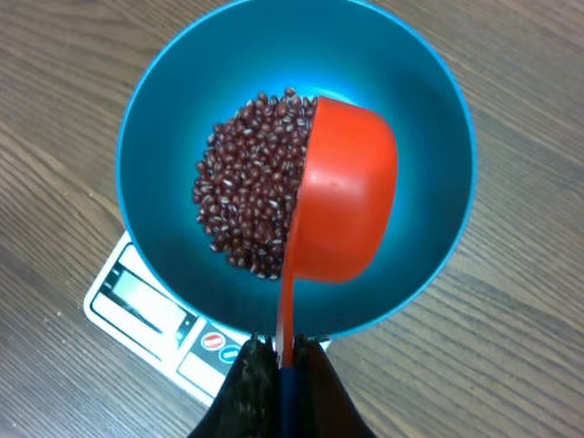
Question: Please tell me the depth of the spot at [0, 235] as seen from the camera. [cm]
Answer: Roughly 28.9 centimetres

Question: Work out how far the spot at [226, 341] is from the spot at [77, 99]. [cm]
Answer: Roughly 21.4 centimetres

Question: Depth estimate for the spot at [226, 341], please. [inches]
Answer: Roughly 10.0 inches

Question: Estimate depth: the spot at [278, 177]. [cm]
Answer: Roughly 23.4 centimetres

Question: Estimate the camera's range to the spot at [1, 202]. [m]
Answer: Roughly 0.292 metres

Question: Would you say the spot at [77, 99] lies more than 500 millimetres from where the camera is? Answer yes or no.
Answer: No

